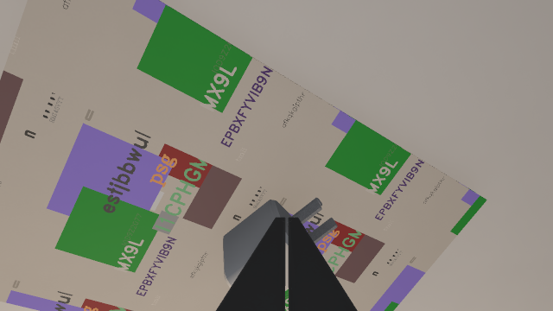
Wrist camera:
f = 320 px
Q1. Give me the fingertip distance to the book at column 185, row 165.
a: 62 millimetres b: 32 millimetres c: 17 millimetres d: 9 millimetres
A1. a: 62 millimetres

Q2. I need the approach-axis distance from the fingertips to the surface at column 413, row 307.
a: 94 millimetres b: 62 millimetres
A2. b: 62 millimetres

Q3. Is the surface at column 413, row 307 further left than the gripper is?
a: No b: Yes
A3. a: No

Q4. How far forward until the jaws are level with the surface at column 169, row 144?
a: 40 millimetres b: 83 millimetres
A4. a: 40 millimetres

